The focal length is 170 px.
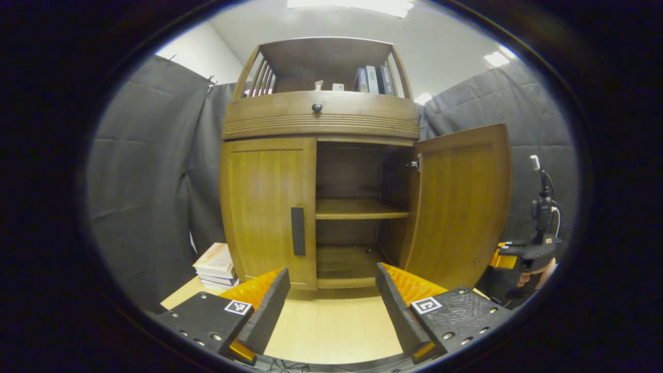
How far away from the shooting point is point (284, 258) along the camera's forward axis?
45.7 centimetres

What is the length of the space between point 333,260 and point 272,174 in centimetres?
49.9

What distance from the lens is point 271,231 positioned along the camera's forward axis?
0.443 metres

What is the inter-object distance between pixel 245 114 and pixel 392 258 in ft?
2.552

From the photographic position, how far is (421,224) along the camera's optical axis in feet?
1.285

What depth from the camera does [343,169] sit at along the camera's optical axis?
0.778 metres

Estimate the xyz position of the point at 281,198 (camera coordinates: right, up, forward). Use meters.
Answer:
(-0.132, -0.027, 0.427)

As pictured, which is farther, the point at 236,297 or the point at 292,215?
the point at 292,215

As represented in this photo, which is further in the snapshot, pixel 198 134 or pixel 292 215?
pixel 198 134

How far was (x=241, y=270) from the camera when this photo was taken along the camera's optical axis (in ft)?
1.544

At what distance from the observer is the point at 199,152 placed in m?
0.812

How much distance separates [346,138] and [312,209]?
23.1 cm

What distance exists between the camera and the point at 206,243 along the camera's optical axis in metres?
0.849

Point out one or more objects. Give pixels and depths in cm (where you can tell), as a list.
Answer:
- pale wooden table [332,326]
- round knob [316,108]: 38.9 cm
- shelf [357,208]

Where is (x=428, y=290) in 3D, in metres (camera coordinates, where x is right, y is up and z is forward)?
(0.068, -0.080, 0.080)

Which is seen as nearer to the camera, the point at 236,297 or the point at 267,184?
the point at 236,297

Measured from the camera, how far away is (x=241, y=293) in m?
0.081

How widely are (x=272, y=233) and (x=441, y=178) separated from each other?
18.59 inches
